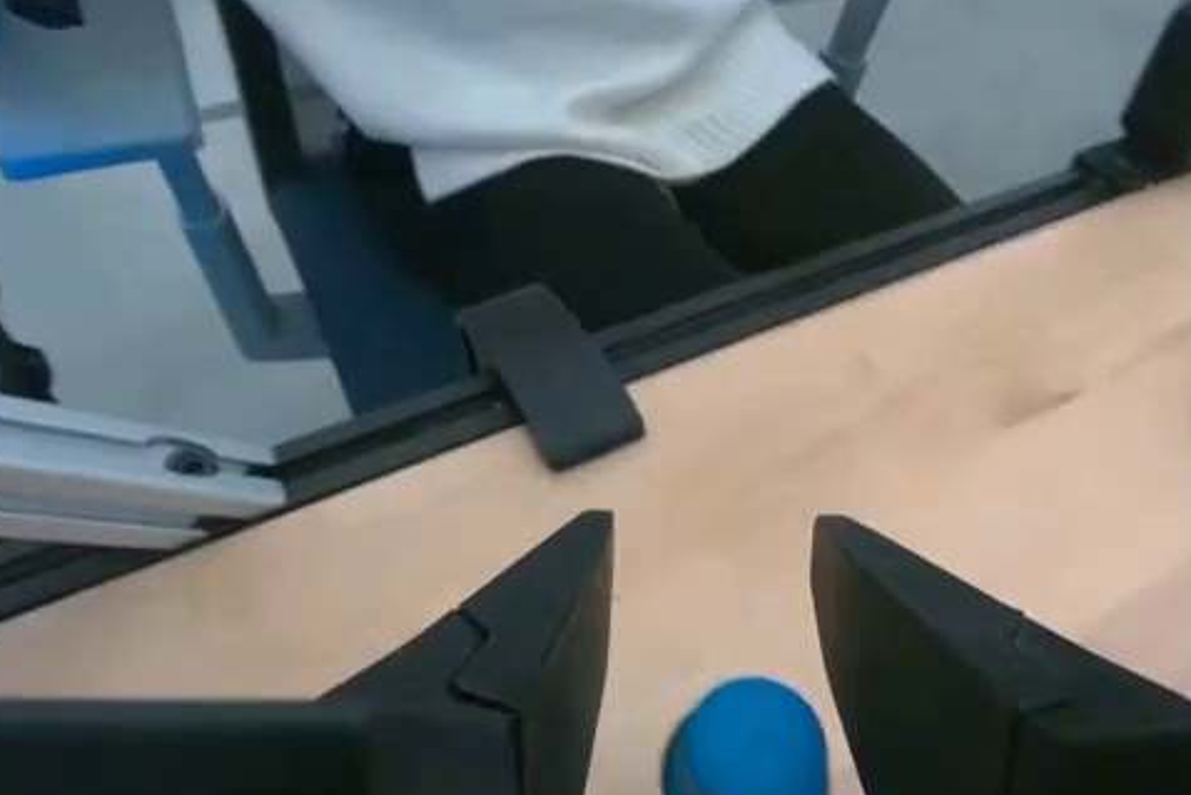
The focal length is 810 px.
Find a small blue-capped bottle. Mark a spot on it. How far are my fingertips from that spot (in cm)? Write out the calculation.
Where the fingertips would meet: at (732, 542), depth ≈ 10.9 cm
Small blue-capped bottle: at (746, 786), depth ≈ 8.6 cm
Forward = object depth - fingertip depth = 8.6 - 10.9 = -2.3 cm
Right of the fingertips ≈ -0.1 cm
Down from the fingertips ≈ 2.2 cm
Straight-line distance = √(forward² + right² + down²) = √((-2.3)² + (-0.1)² + 2.2²) = 3.2 cm
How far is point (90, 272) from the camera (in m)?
1.299
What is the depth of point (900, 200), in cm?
56.3
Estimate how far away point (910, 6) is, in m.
2.202
